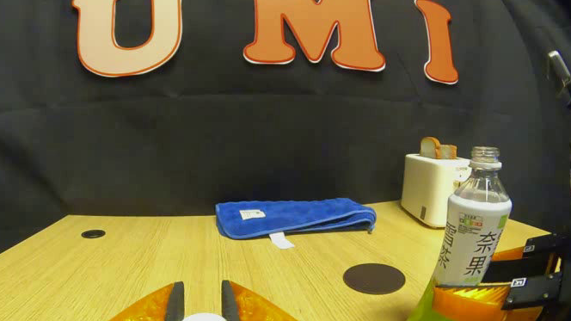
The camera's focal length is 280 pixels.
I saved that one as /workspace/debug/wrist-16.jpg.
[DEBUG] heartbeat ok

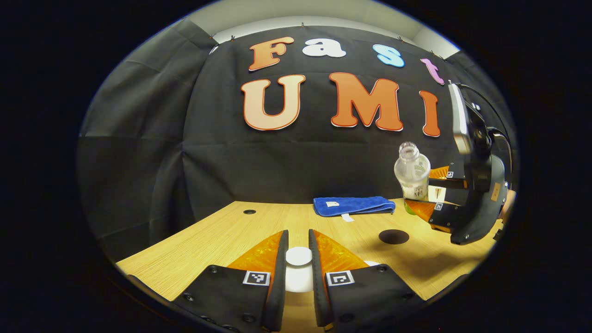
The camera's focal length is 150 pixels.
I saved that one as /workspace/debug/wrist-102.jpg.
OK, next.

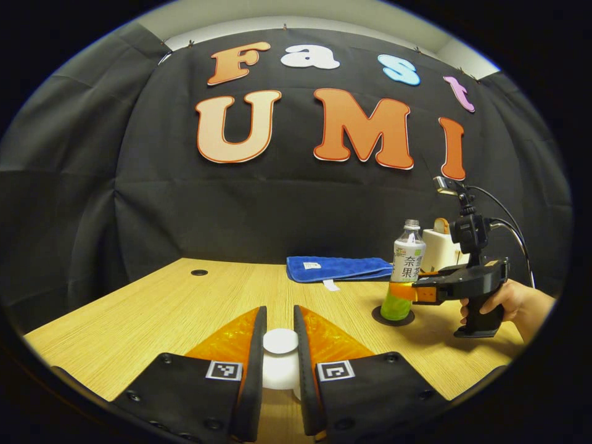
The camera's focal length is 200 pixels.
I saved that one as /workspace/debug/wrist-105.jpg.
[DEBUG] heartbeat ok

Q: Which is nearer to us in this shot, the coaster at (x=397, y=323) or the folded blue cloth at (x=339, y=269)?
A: The coaster.
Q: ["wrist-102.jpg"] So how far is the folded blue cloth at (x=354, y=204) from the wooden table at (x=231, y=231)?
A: Roughly 486 millimetres.
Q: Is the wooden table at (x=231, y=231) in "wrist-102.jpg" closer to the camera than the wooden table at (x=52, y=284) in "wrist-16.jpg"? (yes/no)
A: No.
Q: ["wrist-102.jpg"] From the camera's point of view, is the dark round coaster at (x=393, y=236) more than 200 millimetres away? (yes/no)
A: Yes.
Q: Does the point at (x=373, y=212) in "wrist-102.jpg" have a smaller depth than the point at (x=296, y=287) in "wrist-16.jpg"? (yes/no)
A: No.
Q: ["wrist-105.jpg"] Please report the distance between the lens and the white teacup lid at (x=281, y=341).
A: Roughly 97 millimetres.
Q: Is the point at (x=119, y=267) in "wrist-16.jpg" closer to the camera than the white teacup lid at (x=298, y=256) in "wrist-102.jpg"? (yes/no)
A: No.
